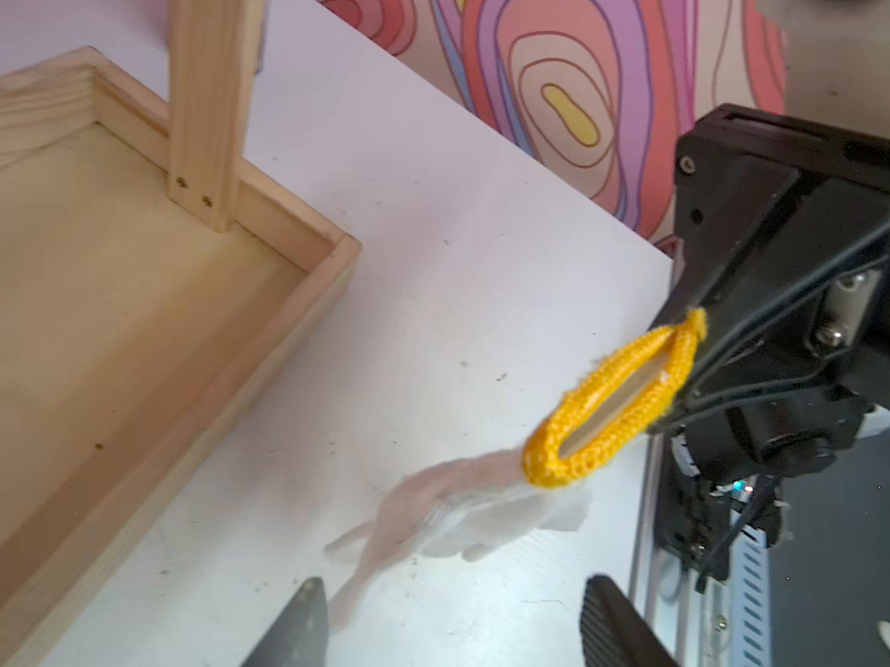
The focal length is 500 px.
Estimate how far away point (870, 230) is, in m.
0.139
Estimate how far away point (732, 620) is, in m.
0.399
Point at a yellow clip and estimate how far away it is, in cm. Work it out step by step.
Pixel: (676, 339)
Edges: (594, 371), (645, 429)
Size in the image = sqrt((645 - 594)^2 + (429 - 371)^2) = 77 px
Actual size ≈ 2.0 cm
Depth = focal length * actual size / size in the image = 500 * 2.0 / 77 = 13.0 cm
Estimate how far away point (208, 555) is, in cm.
27.8
